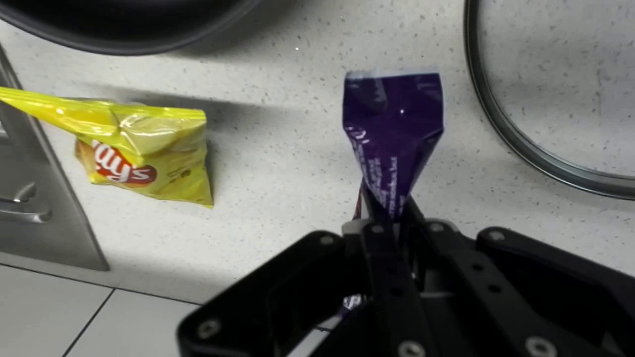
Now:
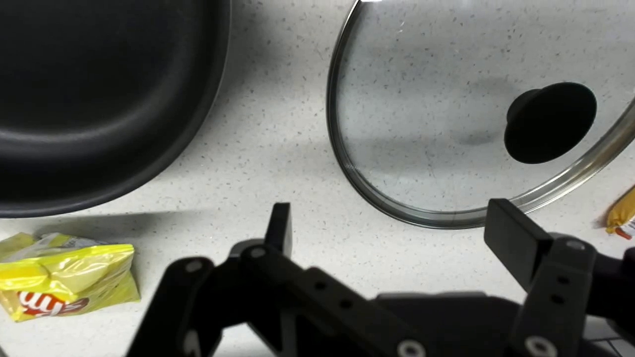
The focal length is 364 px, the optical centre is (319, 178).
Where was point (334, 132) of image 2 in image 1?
[470, 17]
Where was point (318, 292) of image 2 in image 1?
on the gripper
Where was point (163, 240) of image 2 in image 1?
[243, 140]
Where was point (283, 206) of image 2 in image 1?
moved
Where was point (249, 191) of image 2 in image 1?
hidden
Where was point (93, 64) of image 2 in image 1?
out of view
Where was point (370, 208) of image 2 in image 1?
[493, 145]
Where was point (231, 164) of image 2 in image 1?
[330, 52]
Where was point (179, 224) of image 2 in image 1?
[262, 124]
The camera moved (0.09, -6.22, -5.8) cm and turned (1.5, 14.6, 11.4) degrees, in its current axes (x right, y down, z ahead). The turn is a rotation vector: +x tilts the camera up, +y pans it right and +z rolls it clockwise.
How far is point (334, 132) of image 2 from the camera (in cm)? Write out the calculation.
In image 1: (470, 17)
Lens distortion: small
With the camera's turn undone = (470, 17) rotated by (-1.5, -14.6, -11.4) degrees = (339, 21)
Shift in y = 21 - 132 = -111 px
Pixels from centre = 21 - 178 = -157 px
Depth = (focal length * move down - pixels from centre * move ahead) / shift = (364 * (-6.22) - (-157) * (-5.8)) / (-111) = (-2264.08 - 910.6) / (-111) = -3174.68 / (-111) = 28.6 cm
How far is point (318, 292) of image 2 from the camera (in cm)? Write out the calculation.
In image 1: it moves with the camera, so can't triangulate
Depth by eye: about 9.1 cm
